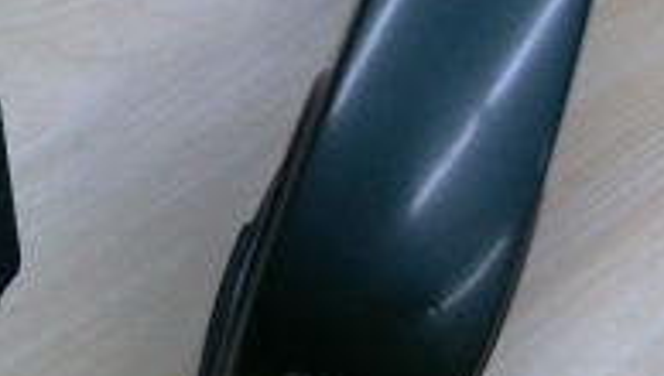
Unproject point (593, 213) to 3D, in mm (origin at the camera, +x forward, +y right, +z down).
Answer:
(193, 68, 6)

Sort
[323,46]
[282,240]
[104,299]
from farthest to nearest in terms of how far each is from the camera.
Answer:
1. [323,46]
2. [104,299]
3. [282,240]

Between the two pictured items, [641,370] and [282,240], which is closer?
[282,240]

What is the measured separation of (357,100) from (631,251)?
0.107 meters

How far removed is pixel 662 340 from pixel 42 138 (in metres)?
0.159

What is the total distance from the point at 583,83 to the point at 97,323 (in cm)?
14.0

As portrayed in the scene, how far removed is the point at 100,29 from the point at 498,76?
0.113 meters

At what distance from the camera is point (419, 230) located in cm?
11.8

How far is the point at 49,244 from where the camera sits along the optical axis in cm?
17.2

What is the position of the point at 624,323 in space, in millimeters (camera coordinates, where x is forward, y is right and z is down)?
(186, 72, 33)

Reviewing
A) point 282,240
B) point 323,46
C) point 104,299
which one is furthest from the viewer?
point 323,46

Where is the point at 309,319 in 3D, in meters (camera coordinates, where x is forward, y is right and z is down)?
(0.120, -0.004, 0.021)

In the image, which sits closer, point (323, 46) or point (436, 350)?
point (436, 350)

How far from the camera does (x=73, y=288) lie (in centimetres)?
17.0

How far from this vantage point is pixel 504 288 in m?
0.121

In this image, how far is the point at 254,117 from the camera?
0.616 feet

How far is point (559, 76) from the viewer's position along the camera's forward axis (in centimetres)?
12.0

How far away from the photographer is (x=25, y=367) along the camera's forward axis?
164 mm

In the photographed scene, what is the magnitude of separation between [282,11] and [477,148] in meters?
0.096

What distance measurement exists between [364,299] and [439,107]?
0.033m

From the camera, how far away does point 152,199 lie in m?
0.178

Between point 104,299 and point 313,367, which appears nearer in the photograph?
point 313,367

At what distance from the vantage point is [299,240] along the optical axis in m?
0.118
